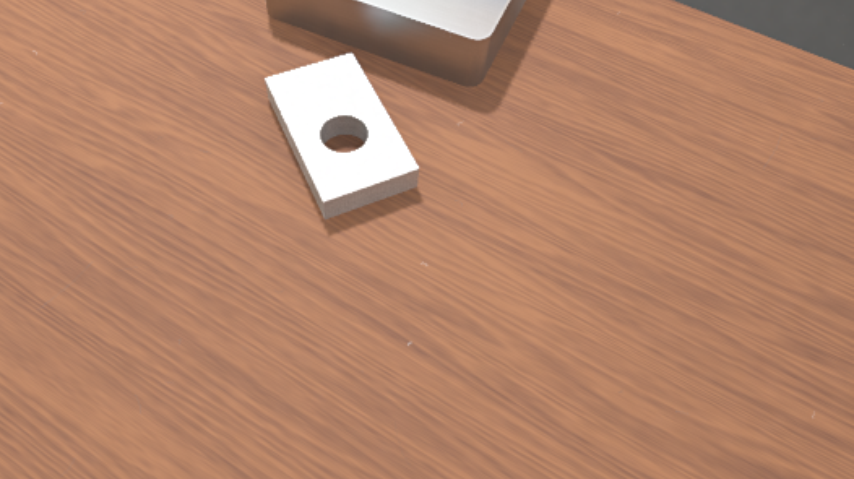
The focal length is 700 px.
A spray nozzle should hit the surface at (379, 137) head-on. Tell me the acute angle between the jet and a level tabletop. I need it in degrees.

90°

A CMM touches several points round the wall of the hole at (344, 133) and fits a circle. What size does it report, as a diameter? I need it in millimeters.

34 mm

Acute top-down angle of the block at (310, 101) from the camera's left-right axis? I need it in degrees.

64°

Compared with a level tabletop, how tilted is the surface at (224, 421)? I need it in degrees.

0°

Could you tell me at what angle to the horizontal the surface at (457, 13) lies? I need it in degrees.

0°

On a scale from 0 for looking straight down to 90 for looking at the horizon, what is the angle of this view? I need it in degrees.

31°

